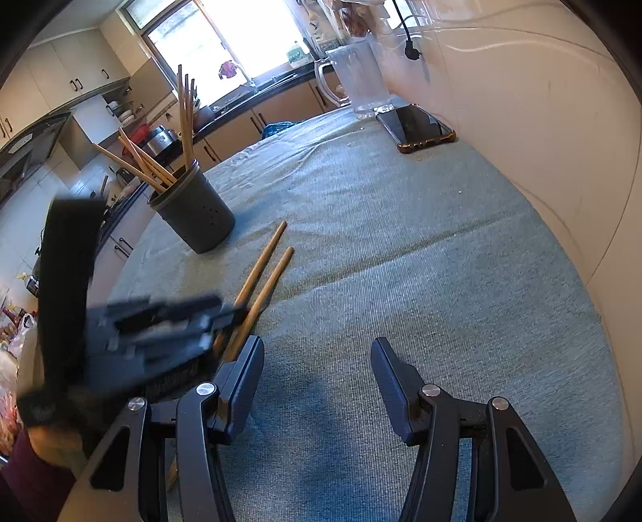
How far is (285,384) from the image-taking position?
0.490ft

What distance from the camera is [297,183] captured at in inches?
12.21

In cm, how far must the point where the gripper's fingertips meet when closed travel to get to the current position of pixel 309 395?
3.7

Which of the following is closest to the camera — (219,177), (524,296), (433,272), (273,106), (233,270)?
(524,296)

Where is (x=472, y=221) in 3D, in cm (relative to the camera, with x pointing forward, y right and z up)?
(16.3, 12.3, 4.4)

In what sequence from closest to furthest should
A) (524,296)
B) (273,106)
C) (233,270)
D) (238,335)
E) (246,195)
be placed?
(524,296) → (238,335) → (233,270) → (246,195) → (273,106)

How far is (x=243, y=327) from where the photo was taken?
7.42 inches

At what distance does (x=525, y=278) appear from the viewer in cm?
11.8

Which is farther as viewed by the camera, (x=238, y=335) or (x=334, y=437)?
(x=238, y=335)

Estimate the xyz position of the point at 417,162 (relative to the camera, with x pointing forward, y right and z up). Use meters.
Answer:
(0.237, 0.112, 0.128)

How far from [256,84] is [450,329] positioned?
208.1 cm

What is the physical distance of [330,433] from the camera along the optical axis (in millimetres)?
119

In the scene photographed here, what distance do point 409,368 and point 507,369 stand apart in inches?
2.65

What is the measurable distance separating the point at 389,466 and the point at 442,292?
0.109 m

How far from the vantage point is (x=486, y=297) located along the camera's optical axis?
0.414 ft

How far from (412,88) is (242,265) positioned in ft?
2.563

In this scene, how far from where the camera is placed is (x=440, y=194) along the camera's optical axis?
19.4cm

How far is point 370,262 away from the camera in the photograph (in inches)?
7.18

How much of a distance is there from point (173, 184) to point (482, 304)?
30.2 centimetres

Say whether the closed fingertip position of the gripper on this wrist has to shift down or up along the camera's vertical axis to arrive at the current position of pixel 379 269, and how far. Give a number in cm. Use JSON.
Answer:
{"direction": "up", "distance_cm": 4.2}

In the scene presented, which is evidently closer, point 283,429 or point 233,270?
point 283,429

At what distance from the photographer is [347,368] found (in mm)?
140

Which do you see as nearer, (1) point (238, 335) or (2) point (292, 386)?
(2) point (292, 386)

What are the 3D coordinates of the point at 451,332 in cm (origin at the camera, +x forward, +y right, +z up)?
(12.5, 7.8, -3.2)

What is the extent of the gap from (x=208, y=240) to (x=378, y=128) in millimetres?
304

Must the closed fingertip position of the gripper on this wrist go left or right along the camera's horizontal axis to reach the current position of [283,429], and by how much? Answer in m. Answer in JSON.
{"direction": "left", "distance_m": 0.021}

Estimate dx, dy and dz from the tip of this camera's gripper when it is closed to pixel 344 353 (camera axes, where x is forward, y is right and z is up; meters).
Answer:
(0.018, 0.016, -0.010)
